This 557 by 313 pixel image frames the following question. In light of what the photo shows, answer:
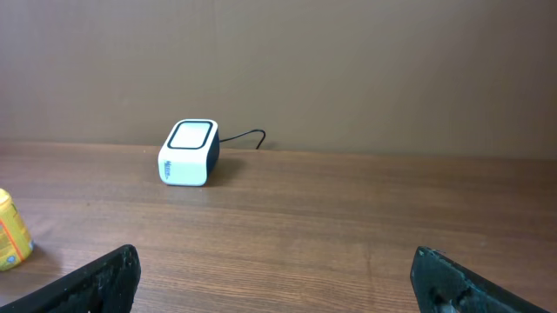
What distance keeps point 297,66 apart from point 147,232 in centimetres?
41.3

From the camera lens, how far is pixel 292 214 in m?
0.428

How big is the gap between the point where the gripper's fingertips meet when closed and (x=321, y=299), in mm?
236

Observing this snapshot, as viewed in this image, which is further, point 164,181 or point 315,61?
point 315,61

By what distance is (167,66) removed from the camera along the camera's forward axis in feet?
2.028

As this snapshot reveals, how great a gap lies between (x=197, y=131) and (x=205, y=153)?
0.214 ft

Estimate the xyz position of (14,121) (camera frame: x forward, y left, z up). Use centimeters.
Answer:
(72.5, 67.8, 8.9)

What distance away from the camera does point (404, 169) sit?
55.1 cm

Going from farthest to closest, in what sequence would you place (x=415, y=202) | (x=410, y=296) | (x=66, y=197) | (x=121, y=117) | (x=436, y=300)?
(x=121, y=117)
(x=66, y=197)
(x=415, y=202)
(x=410, y=296)
(x=436, y=300)

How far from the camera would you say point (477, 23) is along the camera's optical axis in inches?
19.96

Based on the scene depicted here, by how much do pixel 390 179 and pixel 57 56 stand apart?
2.536ft

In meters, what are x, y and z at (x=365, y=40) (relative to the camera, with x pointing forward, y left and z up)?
(0.544, -0.173, 0.223)

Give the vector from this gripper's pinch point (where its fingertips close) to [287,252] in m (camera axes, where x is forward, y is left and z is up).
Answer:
(0.262, -0.015, -0.088)

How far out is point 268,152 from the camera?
0.635 meters

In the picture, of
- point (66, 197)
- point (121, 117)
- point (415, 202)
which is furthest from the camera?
point (121, 117)

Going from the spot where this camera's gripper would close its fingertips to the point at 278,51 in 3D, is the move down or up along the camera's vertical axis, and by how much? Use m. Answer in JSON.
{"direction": "up", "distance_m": 0.246}

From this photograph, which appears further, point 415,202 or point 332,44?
point 332,44

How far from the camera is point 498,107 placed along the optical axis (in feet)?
1.839

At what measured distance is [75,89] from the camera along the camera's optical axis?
669 mm

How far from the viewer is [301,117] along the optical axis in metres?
0.625

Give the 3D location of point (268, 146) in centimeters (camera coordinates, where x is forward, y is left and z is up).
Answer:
(66.5, 1.7, 2.1)

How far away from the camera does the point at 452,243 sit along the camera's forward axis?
36.7 cm

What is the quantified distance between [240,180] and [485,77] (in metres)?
0.511

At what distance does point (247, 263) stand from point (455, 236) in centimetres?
28.1

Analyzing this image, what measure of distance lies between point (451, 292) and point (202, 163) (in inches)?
17.67

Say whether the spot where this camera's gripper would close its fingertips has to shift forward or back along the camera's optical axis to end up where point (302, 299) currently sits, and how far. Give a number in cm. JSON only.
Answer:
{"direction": "forward", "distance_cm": 20.0}

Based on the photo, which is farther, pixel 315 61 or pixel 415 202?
pixel 315 61
